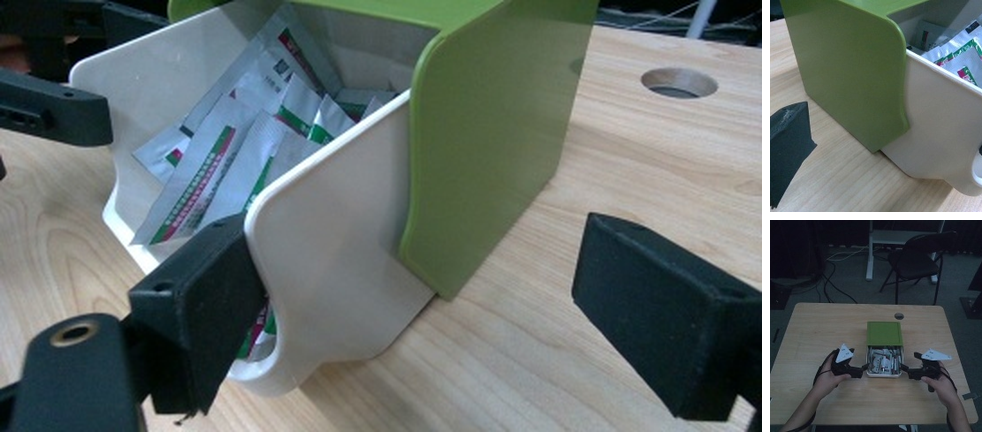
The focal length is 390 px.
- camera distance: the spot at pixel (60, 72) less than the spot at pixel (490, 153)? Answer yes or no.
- no
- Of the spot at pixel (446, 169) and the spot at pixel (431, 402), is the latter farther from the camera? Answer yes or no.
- yes
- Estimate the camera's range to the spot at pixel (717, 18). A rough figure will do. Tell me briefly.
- It's 1592 mm away.
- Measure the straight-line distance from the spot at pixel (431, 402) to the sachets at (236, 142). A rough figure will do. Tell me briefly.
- Around 134 mm.
